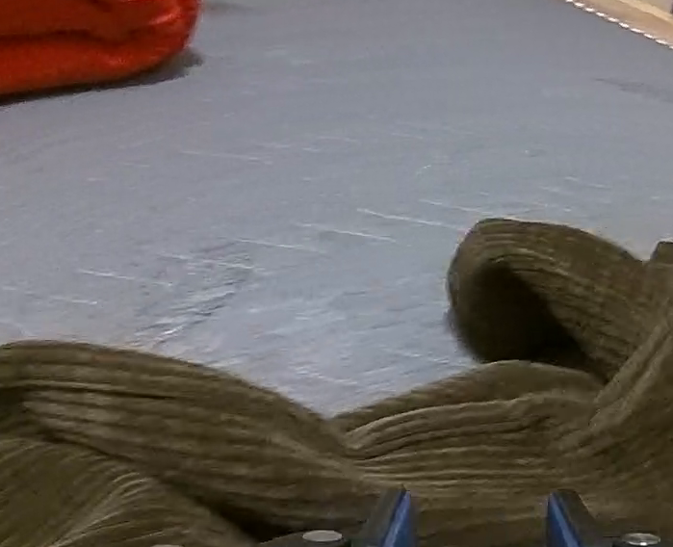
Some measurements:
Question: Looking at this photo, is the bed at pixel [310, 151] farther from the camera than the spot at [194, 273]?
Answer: yes

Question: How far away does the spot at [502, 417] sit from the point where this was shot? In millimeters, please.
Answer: Its depth is about 261 mm.

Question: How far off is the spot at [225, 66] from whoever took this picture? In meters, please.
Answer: 0.820 m or so.

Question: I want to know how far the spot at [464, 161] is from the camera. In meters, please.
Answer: About 0.634 m from the camera.

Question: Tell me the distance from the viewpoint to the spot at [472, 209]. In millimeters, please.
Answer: The spot at [472, 209] sits about 560 mm away.

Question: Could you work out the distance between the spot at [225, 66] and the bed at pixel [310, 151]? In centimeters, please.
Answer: I get 25.8 cm.

